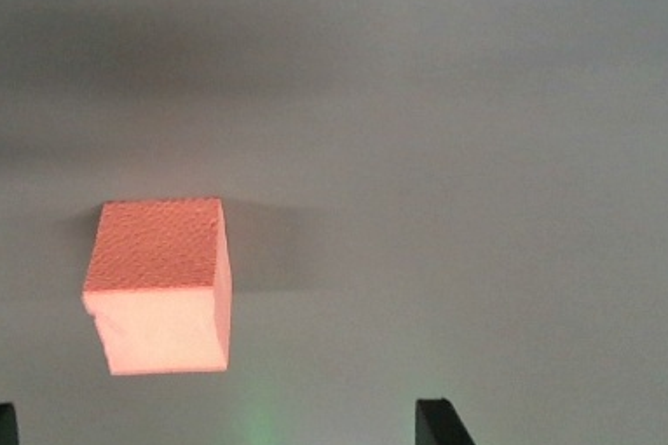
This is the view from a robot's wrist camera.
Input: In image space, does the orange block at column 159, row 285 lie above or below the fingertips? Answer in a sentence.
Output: The orange block at column 159, row 285 appears above the fingertips in the picture.
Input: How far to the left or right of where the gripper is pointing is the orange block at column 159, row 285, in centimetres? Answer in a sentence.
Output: Lining my fingers up with the orange block at column 159, row 285 takes a sideways move of 3.4 cm to the left.
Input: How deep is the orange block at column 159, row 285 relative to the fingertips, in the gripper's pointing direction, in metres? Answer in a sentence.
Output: Depth-wise, along the approach, the orange block at column 159, row 285 lies in front of the fingers by 0.137 m.
